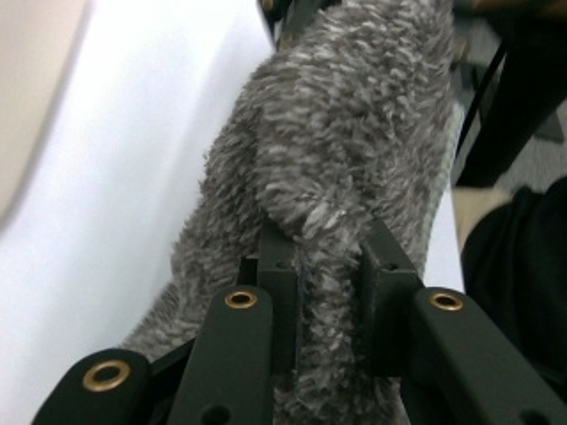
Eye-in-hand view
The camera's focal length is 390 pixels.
By my estimate, the point at (x=128, y=294) is 204 millimeters from the camera.
From the camera's viewpoint, the farther of the point at (x=323, y=280) and the point at (x=440, y=121) is the point at (x=440, y=121).
The point at (x=46, y=69) lies at roughly 262 millimeters from the camera.
